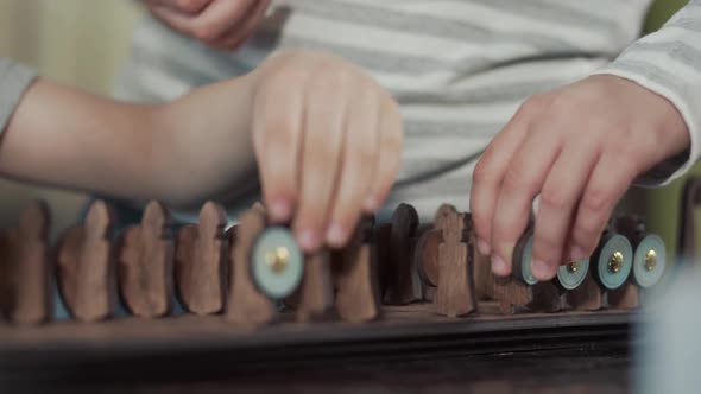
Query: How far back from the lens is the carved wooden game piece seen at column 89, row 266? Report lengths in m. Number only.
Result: 0.547
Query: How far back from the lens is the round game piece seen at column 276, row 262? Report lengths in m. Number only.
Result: 0.546
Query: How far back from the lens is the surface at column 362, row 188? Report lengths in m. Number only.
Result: 0.554
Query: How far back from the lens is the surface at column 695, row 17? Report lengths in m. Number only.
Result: 0.775
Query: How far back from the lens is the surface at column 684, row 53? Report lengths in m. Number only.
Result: 0.729
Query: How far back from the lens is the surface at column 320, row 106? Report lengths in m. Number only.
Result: 0.546
